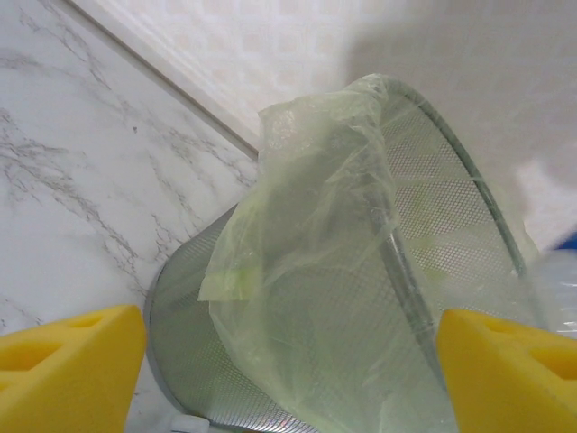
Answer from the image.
pixel <25, 272> depth ... 29 cm
pixel <215, 18> distance from lens ... 44 cm
pixel <206, 17> distance from viewpoint ... 44 cm
pixel <362, 415>-to-pixel <464, 223> depth gap ... 18 cm
range pixel <362, 415> to pixel <206, 17> ... 46 cm
depth reading for pixel <419, 27> ... 41 cm
camera depth of pixel <358, 244> ... 15 cm
distance from pixel <358, 244> to pixel <419, 27> ... 37 cm
